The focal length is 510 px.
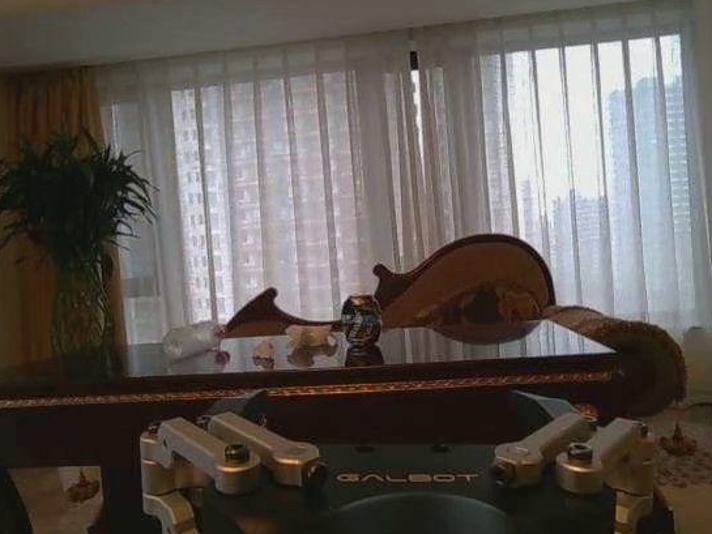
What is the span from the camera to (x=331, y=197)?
3.121m

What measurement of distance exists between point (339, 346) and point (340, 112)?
241.1cm

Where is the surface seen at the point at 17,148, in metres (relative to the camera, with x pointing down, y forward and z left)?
(-0.722, 3.140, 2.054)

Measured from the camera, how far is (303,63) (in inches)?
123.39

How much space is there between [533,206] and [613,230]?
0.473 metres

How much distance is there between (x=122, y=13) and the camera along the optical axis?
2454mm

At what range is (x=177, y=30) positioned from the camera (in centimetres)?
268.2

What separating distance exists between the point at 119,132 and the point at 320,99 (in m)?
1.302

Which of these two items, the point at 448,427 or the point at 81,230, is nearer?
the point at 448,427

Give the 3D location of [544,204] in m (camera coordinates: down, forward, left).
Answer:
(-0.369, 2.989, -1.108)

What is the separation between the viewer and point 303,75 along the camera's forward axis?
3135 millimetres

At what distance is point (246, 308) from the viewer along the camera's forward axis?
2.559m

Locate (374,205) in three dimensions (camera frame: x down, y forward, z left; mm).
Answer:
(-370, 3095, -113)

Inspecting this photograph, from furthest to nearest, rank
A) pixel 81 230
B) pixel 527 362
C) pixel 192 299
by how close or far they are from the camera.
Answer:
pixel 192 299 → pixel 81 230 → pixel 527 362

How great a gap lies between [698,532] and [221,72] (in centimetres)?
325.7

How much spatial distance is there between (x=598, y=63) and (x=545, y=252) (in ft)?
3.740

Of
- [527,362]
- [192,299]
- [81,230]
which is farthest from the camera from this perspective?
[192,299]

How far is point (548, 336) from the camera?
940mm

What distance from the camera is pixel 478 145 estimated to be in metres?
3.046

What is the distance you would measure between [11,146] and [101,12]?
1.259 metres

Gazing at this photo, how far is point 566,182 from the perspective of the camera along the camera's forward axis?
9.757 feet

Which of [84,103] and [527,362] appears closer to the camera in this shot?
[527,362]

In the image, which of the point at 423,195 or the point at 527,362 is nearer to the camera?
the point at 527,362
